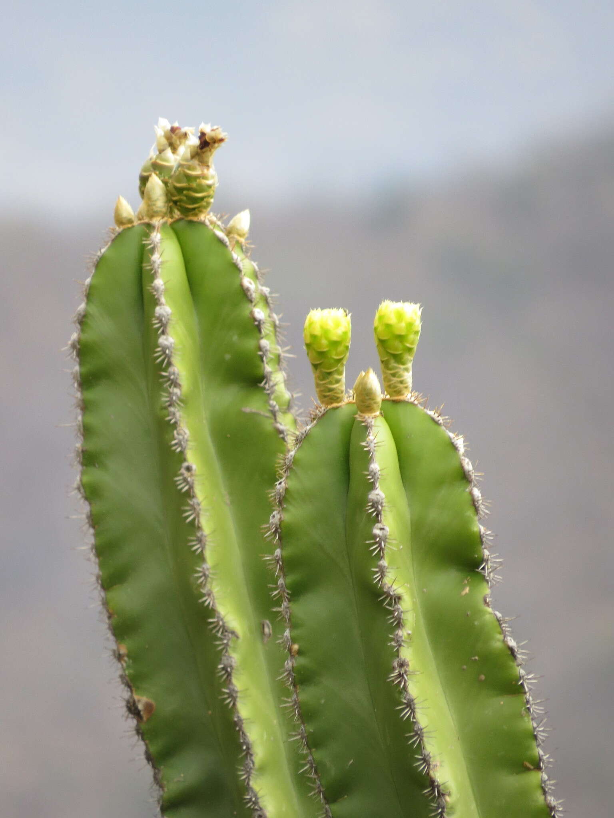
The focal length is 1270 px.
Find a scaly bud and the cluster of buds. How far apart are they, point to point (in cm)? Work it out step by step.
Scaly bud: pixel (328, 352), depth ≈ 57.0 cm
Cluster of buds: pixel (177, 177), depth ≈ 61.3 cm
Offset in the image plane ≈ 11.3 cm
Depth offset = 61.3 − 57.0 = 4.3 cm
Total distance = √(offset in the image plane² + depth offset²) = √(11.3² + 4.3²) = 12.1 cm
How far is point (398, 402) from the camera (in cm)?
56.4
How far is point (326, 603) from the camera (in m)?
0.555
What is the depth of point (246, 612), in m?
0.616
